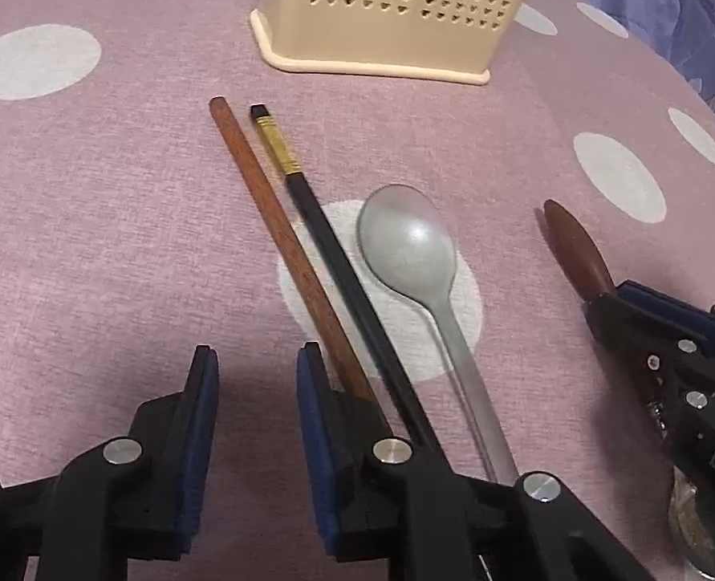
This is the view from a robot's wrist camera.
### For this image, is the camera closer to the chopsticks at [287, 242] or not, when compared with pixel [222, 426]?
no

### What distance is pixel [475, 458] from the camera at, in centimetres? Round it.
Approximately 14 centimetres.

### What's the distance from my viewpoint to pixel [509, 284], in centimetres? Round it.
18 centimetres.

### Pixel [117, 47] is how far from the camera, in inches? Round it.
The camera is 8 inches from pixel [117, 47].

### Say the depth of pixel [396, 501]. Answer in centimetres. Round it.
Close to 8 centimetres.

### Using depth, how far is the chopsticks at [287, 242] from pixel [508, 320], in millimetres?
Close to 83 millimetres.

